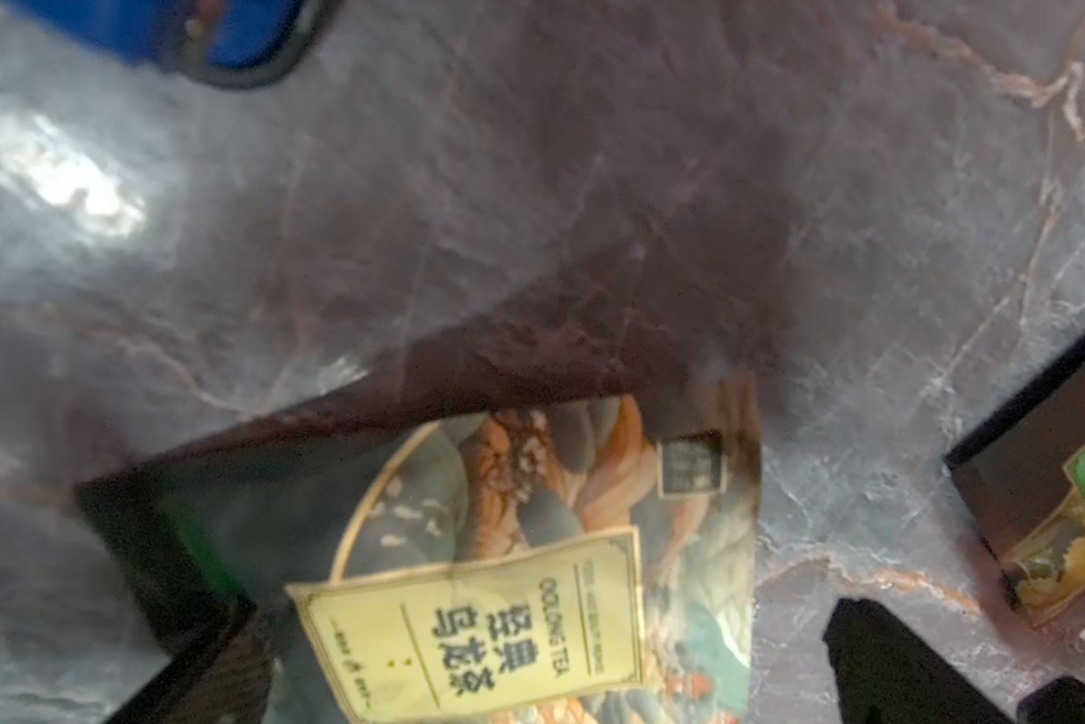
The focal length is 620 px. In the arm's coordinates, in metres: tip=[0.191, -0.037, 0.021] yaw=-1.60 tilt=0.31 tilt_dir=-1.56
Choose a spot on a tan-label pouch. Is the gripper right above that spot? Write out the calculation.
Tan-label pouch: at (469, 587)
Spot straight below the gripper: (544, 608)
Error right in the picture ≈ -0.011 m
Error up in the picture ≈ 0.008 m
Picture right, in the arm's axes = (cos(yaw), sin(yaw)) = (cos(-1.60), sin(-1.60)) = (-0.029, -1.000)
Picture up, in the arm's axes = (-sin(yaw), cos(yaw)) = (1.000, -0.029)
Move = error right · picture right + error up · picture up = -0.011 · (-0.029, -1.000) + 0.008 · (1.000, -0.029) = (0.008, 0.011) m
Goal = tip + move = (0.191, -0.037) + (0.008, 0.011) = (0.199, -0.026) m
Distance to move = √(0.008² + 0.011²) = 0.014 m
Lined up (within 0.02 m)? 0.014 < 0.02, so yes
